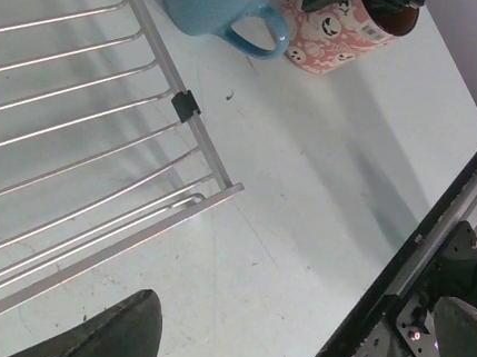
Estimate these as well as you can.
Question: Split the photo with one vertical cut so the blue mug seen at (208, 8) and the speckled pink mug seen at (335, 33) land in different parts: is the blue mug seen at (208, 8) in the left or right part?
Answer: Left.

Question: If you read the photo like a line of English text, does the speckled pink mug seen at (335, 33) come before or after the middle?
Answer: After.

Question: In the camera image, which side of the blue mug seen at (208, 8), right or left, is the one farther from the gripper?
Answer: Left.

